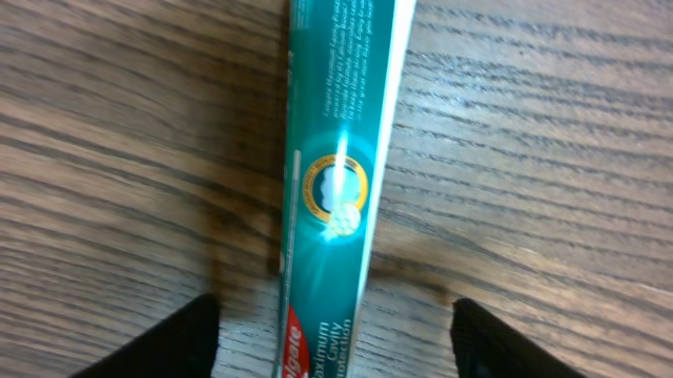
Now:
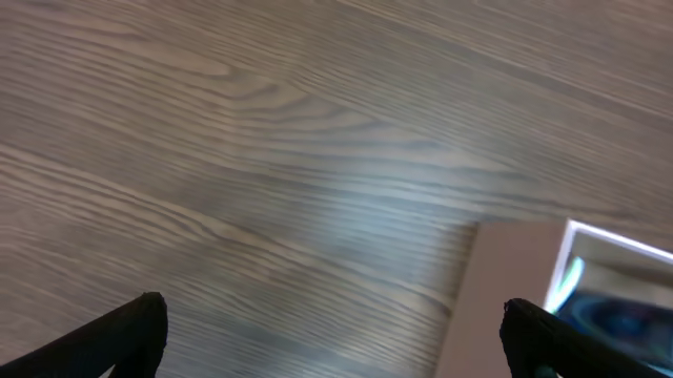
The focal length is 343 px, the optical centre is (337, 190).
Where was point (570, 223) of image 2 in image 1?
out of view
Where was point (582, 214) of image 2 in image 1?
out of view
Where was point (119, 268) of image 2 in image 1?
[75, 328]
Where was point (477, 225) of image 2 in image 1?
out of view
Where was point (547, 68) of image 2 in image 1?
out of view
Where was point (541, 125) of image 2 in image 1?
out of view
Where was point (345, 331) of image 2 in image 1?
out of view
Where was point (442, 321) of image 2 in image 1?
out of view
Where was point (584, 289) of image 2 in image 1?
out of view
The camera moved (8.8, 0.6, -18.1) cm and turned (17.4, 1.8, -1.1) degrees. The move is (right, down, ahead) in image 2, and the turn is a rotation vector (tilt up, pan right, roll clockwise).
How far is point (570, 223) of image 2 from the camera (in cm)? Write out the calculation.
In image 1: out of view, so can't triangulate
Estimated depth ≈ 18.6 cm
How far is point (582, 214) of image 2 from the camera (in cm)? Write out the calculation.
In image 1: out of view, so can't triangulate
Estimated depth ≈ 29.3 cm
